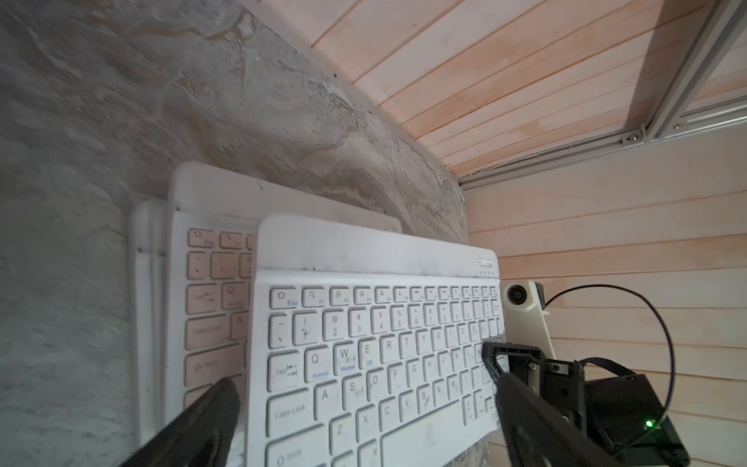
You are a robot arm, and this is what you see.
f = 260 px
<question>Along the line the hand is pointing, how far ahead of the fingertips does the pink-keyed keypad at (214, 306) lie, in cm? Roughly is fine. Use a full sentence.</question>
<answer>Looking down the gripper's axis, the fingertips are behind the pink-keyed keypad at (214, 306) by 5 cm.</answer>
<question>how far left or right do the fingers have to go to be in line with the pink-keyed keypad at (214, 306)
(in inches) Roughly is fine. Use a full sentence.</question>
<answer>The side-to-side move that centers the gripper on the pink-keyed keypad at (214, 306) is 3 in left.</answer>
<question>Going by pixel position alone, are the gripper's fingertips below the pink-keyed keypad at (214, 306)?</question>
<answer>Yes.</answer>
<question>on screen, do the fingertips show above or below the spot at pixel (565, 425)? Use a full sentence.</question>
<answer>In the photo, the fingertips are above the spot at pixel (565, 425).</answer>
